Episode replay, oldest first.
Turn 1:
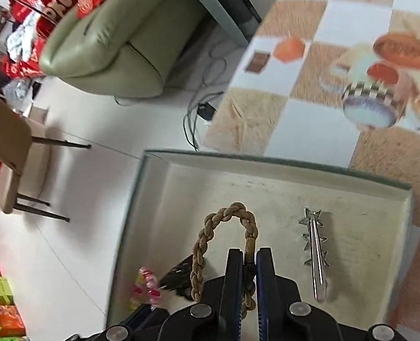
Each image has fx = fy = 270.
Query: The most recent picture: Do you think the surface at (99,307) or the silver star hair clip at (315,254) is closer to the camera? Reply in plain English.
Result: Weighing the surface at (99,307) against the silver star hair clip at (315,254) for camera distance, the nearer is the silver star hair clip at (315,254).
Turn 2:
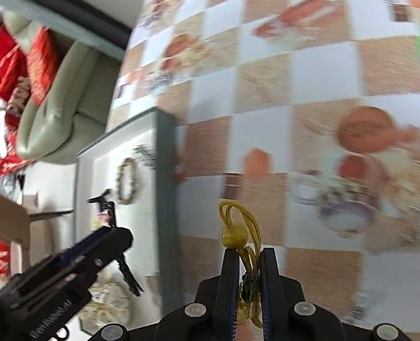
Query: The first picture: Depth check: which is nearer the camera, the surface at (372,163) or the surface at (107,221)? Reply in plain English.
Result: Out of the surface at (372,163) and the surface at (107,221), closest to the camera is the surface at (372,163).
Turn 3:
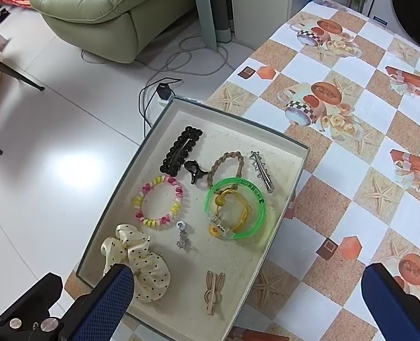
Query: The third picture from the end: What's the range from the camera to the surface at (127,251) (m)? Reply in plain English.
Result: The surface at (127,251) is at a depth of 0.230 metres.
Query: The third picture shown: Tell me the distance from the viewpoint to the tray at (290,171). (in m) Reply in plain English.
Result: Relative to the camera, the tray at (290,171) sits at a depth of 0.358 metres.
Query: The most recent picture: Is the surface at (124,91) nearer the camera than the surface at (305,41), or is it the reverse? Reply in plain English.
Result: In the comparison between the surface at (124,91) and the surface at (305,41), the closer to the camera is the surface at (305,41).
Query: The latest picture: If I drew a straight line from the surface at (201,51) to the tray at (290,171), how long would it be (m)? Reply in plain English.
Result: The surface at (201,51) and the tray at (290,171) sit about 1.046 metres from each other.
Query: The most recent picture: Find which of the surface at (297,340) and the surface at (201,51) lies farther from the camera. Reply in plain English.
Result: Given the surface at (297,340) and the surface at (201,51), the farther one from the lens is the surface at (201,51).
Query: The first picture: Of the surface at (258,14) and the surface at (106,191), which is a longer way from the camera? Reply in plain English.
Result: Measured from the camera, the farther of the surface at (258,14) and the surface at (106,191) is the surface at (106,191).
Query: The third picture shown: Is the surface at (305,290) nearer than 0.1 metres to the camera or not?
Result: No
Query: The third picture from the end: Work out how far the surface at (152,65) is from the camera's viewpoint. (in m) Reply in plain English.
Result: The range from the camera to the surface at (152,65) is 0.874 metres.
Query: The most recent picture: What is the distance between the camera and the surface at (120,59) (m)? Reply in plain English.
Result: The distance from the camera to the surface at (120,59) is 1.067 metres.
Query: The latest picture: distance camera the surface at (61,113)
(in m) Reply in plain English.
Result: The depth of the surface at (61,113) is 1.245 metres.
